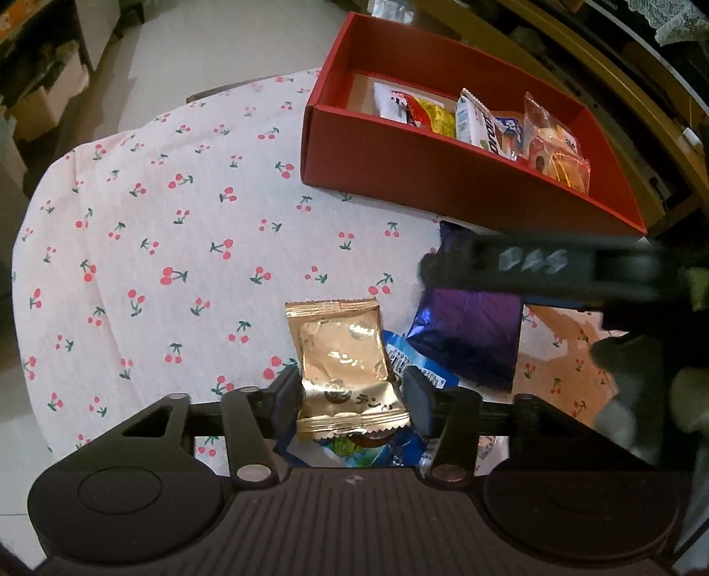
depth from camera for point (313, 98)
16.2 centimetres
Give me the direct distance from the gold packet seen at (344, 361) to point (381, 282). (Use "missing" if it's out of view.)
6.7 centimetres
